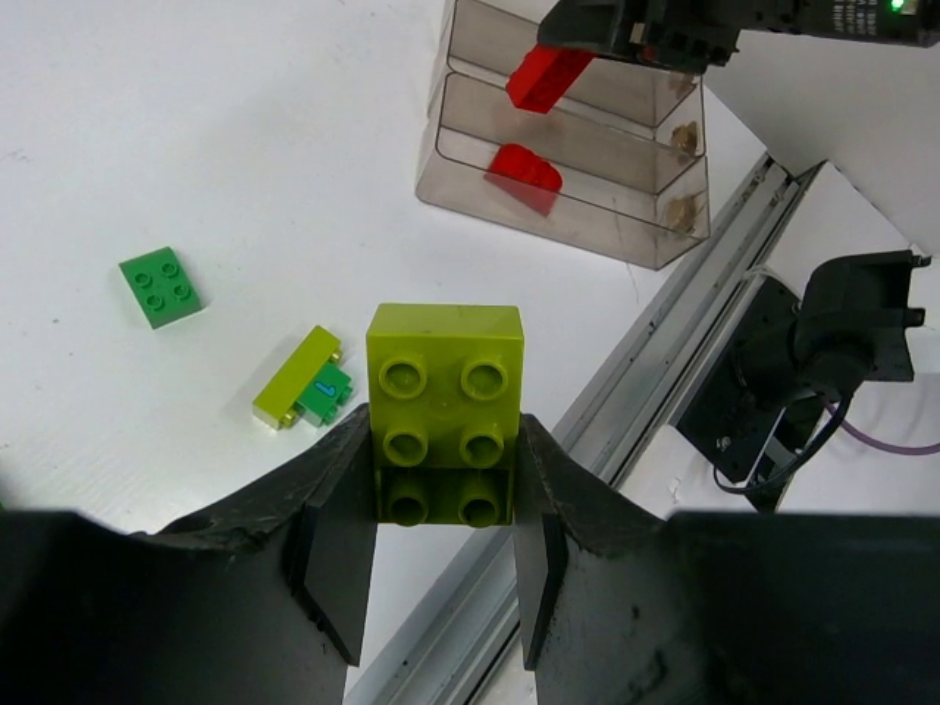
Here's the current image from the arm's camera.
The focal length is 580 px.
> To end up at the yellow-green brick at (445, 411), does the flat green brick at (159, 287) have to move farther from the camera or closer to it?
closer
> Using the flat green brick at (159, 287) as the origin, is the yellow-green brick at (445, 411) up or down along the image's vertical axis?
down
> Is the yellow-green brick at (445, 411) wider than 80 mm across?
No.
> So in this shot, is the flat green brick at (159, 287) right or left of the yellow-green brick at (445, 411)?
left
